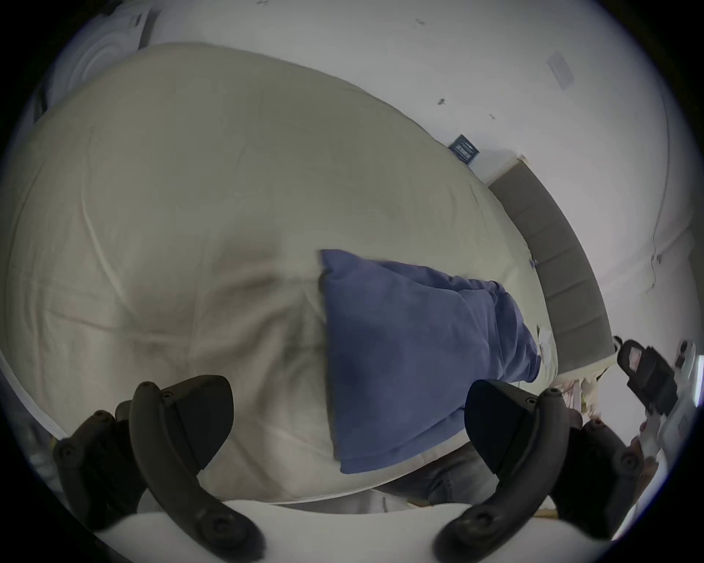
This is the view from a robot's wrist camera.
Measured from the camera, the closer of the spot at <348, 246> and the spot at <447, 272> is the spot at <348, 246>.
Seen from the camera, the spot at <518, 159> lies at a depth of 33.6 inches.
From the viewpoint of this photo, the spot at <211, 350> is 4.0 inches away.
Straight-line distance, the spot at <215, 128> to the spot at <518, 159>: 58.3 inches.
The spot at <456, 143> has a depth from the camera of 35.7 inches.
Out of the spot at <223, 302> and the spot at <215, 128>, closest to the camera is the spot at <223, 302>.
